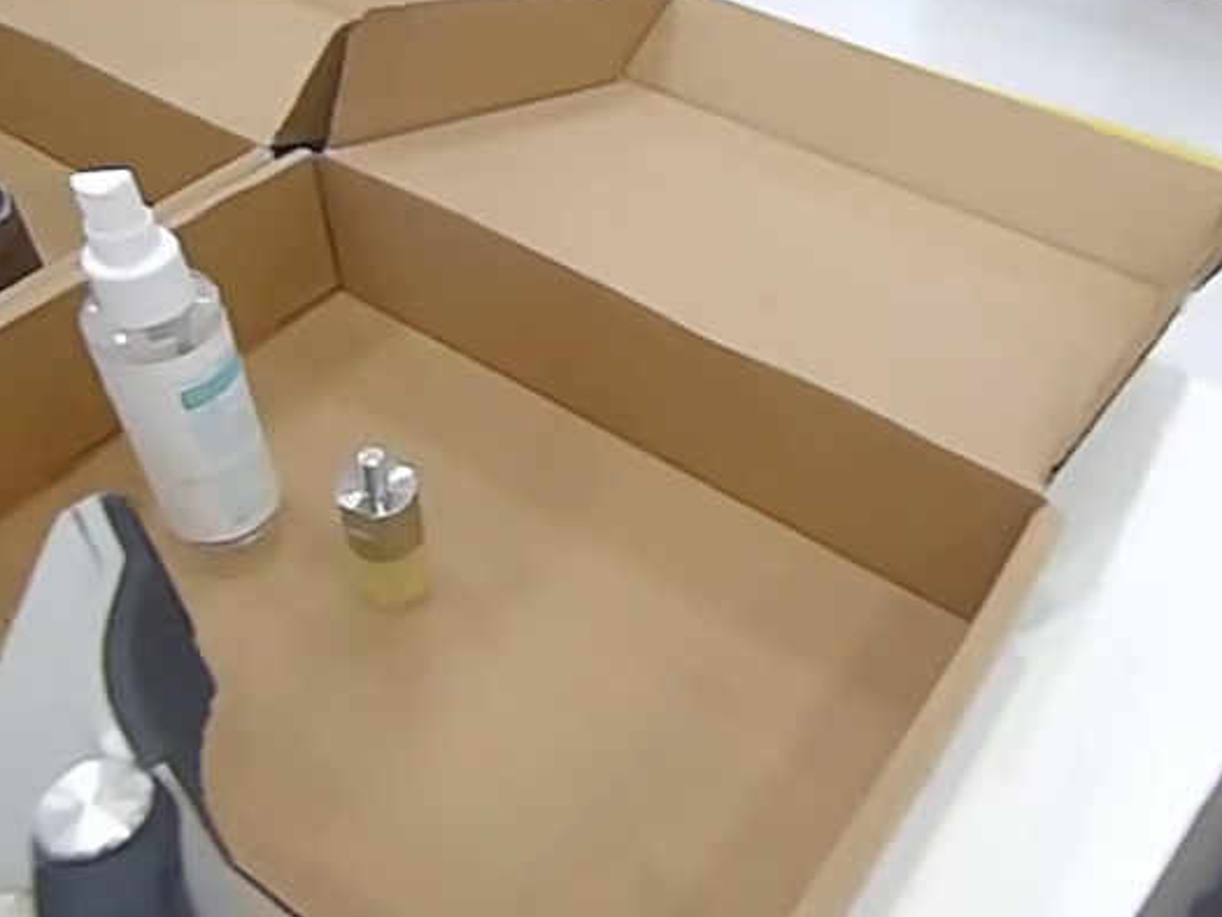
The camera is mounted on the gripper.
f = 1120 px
Q1. Work out how far the spray bottle is from the camera's viewpoint.
A1. 13.1 in

Q2. What's the minimum gripper opening that fits around the spray bottle?
A2. 1.6 in

